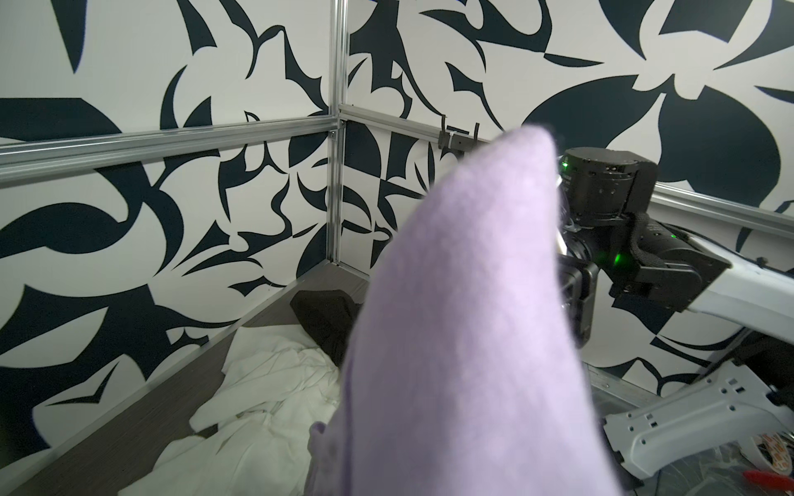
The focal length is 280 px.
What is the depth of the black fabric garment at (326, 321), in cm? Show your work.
Physical size ≈ 12.1 cm
Edges: (310, 336), (352, 299)
Apparent size = √((352 − 310)² + (336 − 299)²) = 56 px
Distance from the camera = focal length × physical size / apparent size = 280 × 12.1 / 56 = 60.5 cm
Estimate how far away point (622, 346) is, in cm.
67.8
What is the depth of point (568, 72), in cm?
53.5
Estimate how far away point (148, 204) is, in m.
0.468
